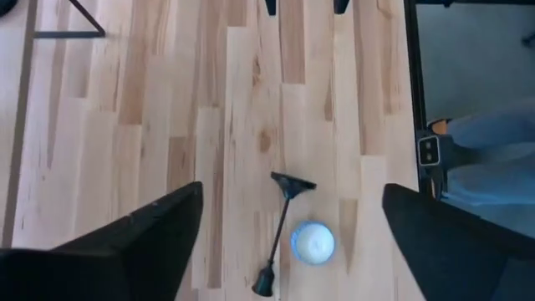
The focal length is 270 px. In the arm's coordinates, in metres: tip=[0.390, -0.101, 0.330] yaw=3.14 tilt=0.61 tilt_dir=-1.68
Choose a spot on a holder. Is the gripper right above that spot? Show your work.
Holder: pixel (280, 230)
Where the gripper would land: (261, 218)
Error right in the image: about 0.029 m
Error up in the image: about -0.018 m
Image right, in the arm's axes = (cos(yaw), sin(yaw)) = (cos(3.14), sin(3.14)) = (-1.000, 0.002)
Image up, in the arm's axes = (-sin(yaw), cos(yaw)) = (-0.002, -1.000)
Move = error right * image right + error up * image up = 0.029 * (-1.000, 0.002) + (-0.018) * (-0.002, -1.000) = (-0.029, 0.018) m
Target = tip + move = (0.390, -0.101) + (-0.029, 0.018) = (0.361, -0.083) m
Length of the move = sqrt((-0.029)^2 + 0.018^2) = 0.034 m
Lined up (within 0.02 m)? 0.034 >= 0.02, so no
